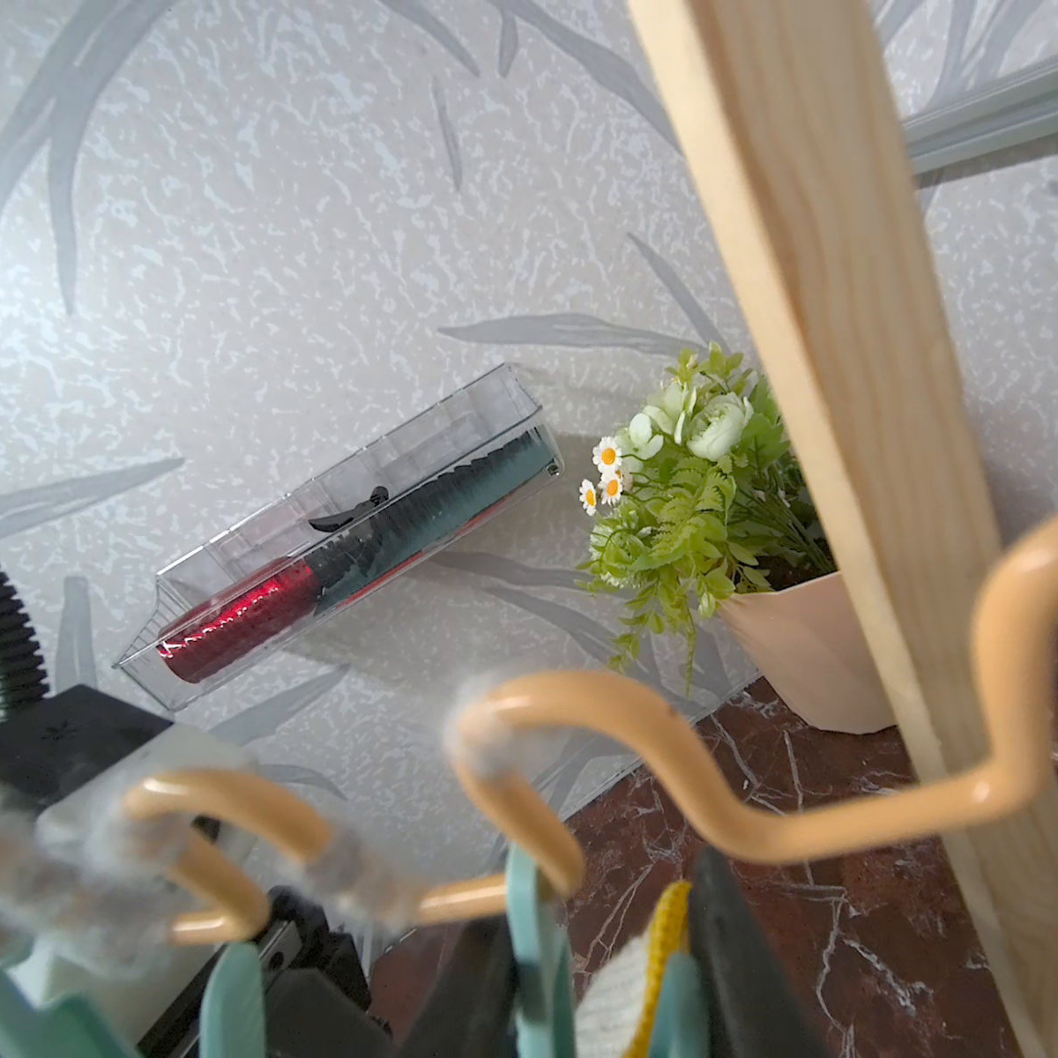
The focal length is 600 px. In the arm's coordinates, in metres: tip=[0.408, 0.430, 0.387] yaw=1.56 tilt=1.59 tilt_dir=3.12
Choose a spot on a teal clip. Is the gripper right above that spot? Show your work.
Teal clip: at (540, 953)
Where the gripper would land: (609, 872)
Offset right in the image ~ -0.003 m
Offset up in the image ~ -0.019 m
Image right, in the arm's axes = (cos(yaw), sin(yaw)) = (cos(1.56), sin(1.56)) = (0.011, 1.000)
Image up, in the arm's axes = (-sin(yaw), cos(yaw)) = (-1.000, 0.011)
Move = offset right * image right + offset up * image up = -0.003 * (0.011, 1.000) + (-0.019) * (-1.000, 0.011) = (0.019, -0.003) m
Target = tip + move = (0.408, 0.430) + (0.019, -0.003) = (0.427, 0.427) m
Length of the move = sqrt(0.019**2 + (-0.003)**2) = 0.019 m
Lined up (within 0.02 m)? 0.019 < 0.02, so yes
